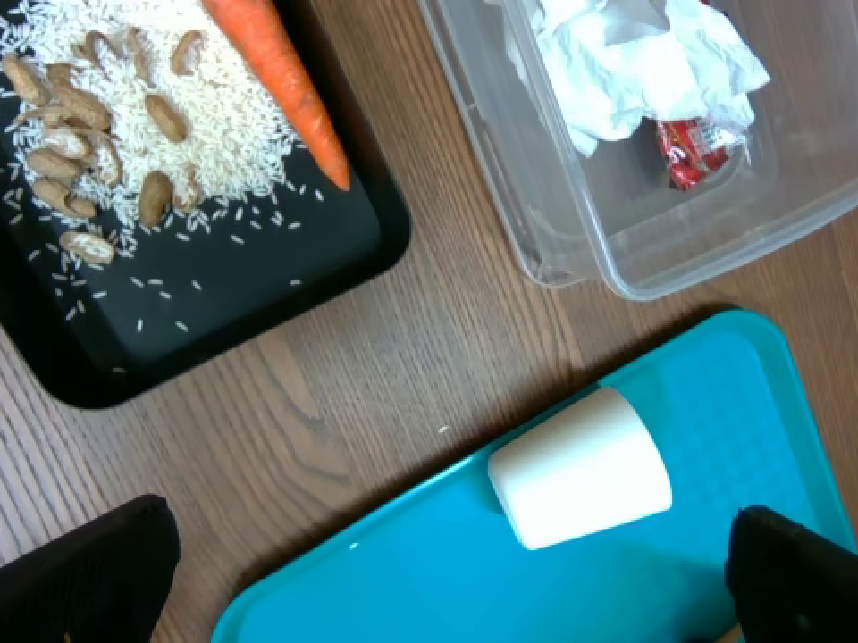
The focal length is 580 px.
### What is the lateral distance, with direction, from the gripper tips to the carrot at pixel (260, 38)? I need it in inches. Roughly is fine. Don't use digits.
Left: four inches.

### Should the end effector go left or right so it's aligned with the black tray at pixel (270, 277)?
Left.

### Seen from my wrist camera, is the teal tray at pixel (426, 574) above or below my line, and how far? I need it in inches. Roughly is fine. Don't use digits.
Down: nine inches.

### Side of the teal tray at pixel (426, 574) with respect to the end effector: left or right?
Left.

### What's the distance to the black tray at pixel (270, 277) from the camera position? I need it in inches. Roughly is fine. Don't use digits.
Twelve inches.

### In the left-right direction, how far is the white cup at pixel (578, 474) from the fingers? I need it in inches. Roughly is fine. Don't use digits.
Right: three inches.

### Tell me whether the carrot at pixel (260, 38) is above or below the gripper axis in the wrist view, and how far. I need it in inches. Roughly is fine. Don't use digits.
Up: three inches.

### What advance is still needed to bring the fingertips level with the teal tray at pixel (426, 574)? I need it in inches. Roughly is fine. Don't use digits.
Seven inches.

